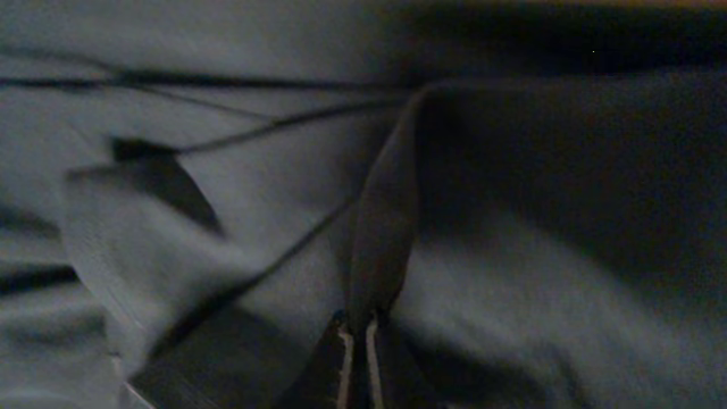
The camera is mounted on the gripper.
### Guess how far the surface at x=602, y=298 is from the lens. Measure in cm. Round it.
The camera is 12cm from the surface at x=602, y=298.

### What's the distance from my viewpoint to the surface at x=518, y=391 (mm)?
Close to 128mm.

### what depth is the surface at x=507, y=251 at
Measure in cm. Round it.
Estimated at 12cm.

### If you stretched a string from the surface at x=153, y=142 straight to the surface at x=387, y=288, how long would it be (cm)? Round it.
They're about 10cm apart.

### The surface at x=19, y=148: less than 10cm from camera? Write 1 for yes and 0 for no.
0

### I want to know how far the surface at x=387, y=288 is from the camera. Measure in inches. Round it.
Roughly 5in from the viewpoint.

